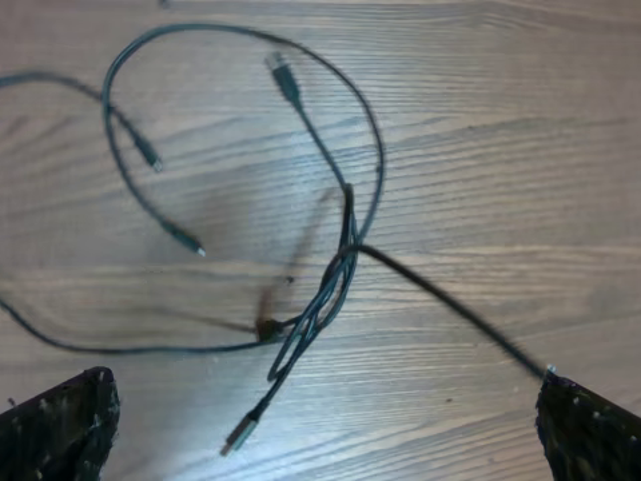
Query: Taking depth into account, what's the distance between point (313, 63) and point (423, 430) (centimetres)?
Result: Approx. 34.7 cm
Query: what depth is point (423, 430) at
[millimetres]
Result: Approx. 406 mm
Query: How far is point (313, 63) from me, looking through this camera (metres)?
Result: Approx. 0.363 m
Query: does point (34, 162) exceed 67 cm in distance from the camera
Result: No
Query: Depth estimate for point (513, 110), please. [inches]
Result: Approx. 15.4 in
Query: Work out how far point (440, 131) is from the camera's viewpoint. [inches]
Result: Approx. 15.1 in
